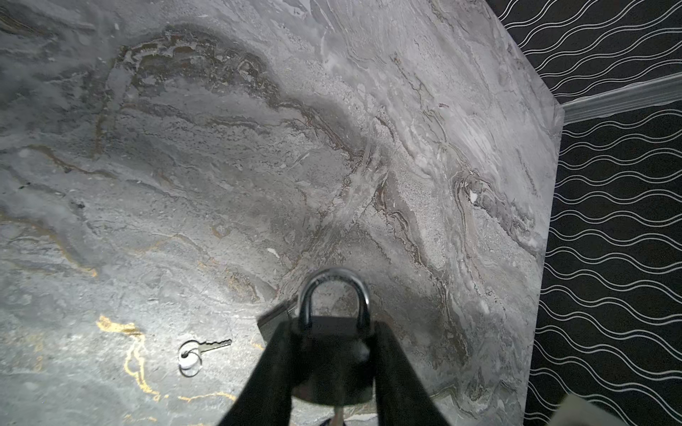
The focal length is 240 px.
nearer of the black padlock near (332, 354) and the steel shackle near (334, 291):
the black padlock
nearer of the spot at (229, 115) and the spot at (541, 33):
the spot at (229, 115)
nearer of the spot at (489, 163) and the spot at (579, 314):
the spot at (489, 163)
